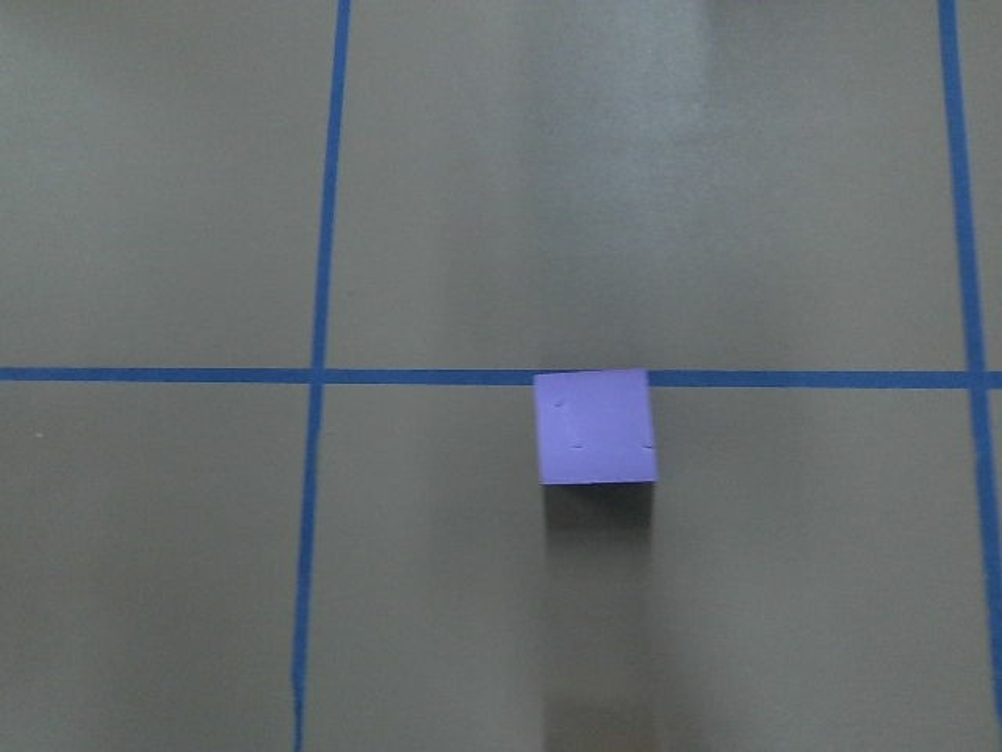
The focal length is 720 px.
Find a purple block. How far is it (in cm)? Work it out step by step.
Location: (592, 414)
Opposite edges: (538, 431), (652, 424)
Size in the image = sqrt((652 - 538)**2 + (431 - 424)**2) = 114 px
Physical size ~ 6.1 cm
Depth = focal length * physical size / size in the image = 720 * 6.1 / 114 = 38.5 cm
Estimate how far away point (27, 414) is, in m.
0.53
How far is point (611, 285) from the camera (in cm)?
45.9
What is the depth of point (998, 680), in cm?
38.6
